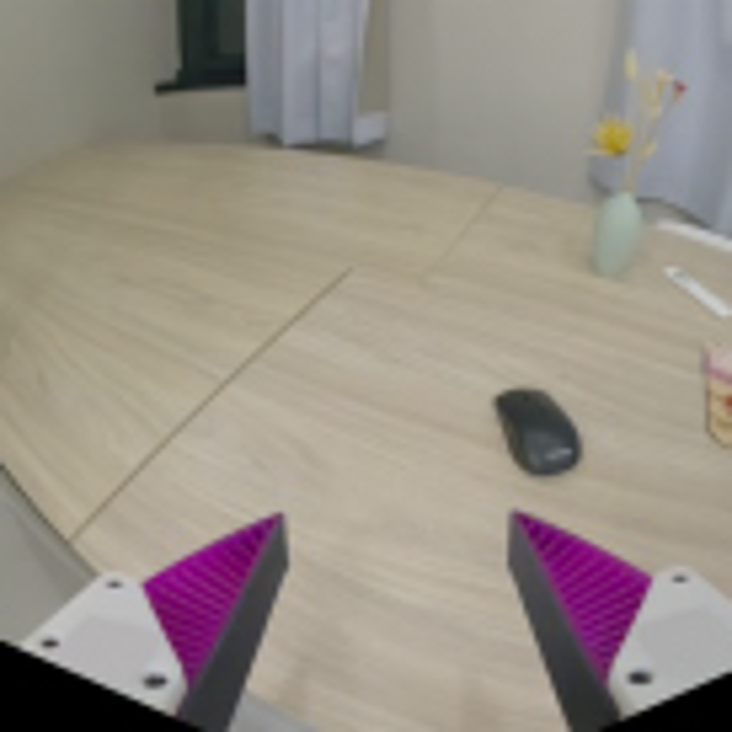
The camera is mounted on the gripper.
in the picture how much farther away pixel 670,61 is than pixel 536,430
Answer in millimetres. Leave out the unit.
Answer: 440
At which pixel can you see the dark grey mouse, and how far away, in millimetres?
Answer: 536,430, 383 mm
